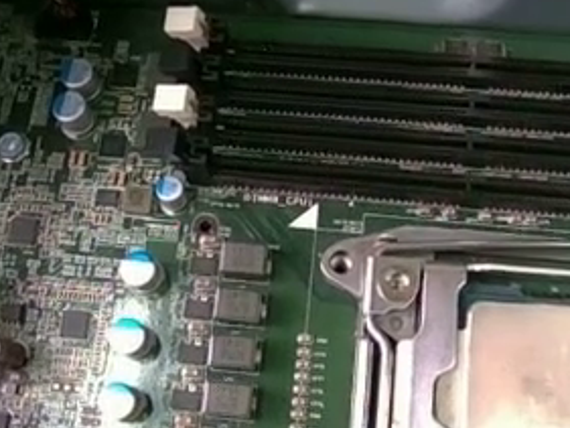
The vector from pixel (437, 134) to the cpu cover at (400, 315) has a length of 1.7 inches.
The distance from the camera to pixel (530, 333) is 6.7 inches.
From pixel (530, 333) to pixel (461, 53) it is 2.7 inches.
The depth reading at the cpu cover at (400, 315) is 6.9 inches.
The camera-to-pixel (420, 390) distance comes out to 6.6 inches.
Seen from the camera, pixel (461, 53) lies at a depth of 7.6 inches.
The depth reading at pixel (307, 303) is 7.1 inches.
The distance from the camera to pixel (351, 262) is 7.2 inches.
